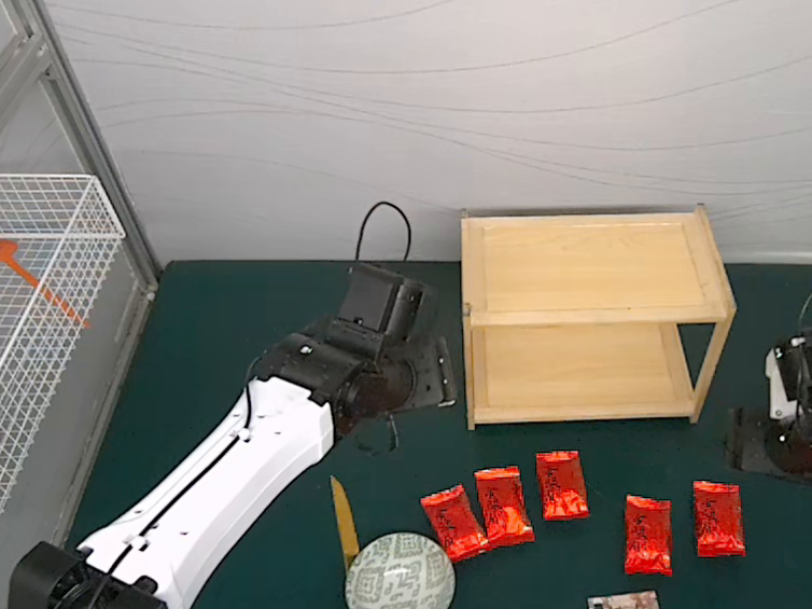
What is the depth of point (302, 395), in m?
0.57
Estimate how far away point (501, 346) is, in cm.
111.3
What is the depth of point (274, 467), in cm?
53.0
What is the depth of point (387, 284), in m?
0.65
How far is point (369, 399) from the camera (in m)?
0.61
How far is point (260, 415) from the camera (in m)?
0.55
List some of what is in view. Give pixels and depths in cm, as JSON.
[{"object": "green patterned round bowl", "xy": [401, 584], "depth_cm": 90.2}]
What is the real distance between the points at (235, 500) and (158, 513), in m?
0.04
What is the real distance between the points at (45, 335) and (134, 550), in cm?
31.6
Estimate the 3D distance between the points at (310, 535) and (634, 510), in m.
0.39
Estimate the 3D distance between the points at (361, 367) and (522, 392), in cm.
49.4
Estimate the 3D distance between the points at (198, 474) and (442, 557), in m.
0.43
